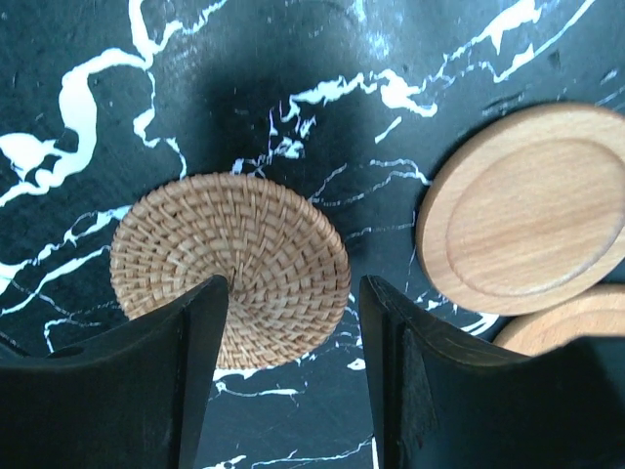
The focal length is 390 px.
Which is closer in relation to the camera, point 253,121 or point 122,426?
point 122,426

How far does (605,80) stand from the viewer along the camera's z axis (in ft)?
0.412

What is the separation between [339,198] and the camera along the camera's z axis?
14.5 centimetres

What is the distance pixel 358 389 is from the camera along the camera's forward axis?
0.667ft

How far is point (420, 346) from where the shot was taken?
7.7 centimetres

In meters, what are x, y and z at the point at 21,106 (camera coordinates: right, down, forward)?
(-0.094, -0.042, 0.123)

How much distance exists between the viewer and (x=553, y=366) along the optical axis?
4.0cm

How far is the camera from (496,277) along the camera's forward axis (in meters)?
0.159

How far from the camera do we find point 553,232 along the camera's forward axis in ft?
0.486

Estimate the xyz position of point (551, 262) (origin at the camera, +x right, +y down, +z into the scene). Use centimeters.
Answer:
(9.7, 1.0, 15.6)

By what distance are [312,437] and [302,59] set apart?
202 millimetres

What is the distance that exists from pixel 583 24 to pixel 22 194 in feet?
0.645

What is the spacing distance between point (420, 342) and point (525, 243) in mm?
96

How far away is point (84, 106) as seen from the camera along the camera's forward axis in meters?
0.124

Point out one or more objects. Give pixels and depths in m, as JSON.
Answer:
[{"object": "black marbled table", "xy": [98, 59], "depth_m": 0.117}, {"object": "pale wooden coaster", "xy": [527, 210], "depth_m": 0.143}]

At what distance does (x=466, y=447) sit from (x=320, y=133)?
0.332ft

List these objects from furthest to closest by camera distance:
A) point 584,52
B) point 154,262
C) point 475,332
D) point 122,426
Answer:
point 475,332 > point 154,262 > point 584,52 > point 122,426

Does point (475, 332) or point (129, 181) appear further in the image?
point (475, 332)
